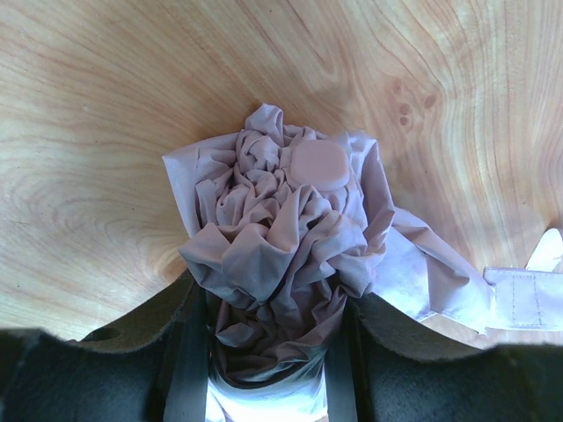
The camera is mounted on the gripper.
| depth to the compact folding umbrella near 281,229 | 95 mm. |
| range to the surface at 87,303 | 152 mm. |
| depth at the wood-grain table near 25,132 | 98 mm. |
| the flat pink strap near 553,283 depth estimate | 196 mm. |
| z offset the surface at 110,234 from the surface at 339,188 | 30 mm. |
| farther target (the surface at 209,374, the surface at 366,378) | The surface at 209,374. |
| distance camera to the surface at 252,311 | 106 mm. |
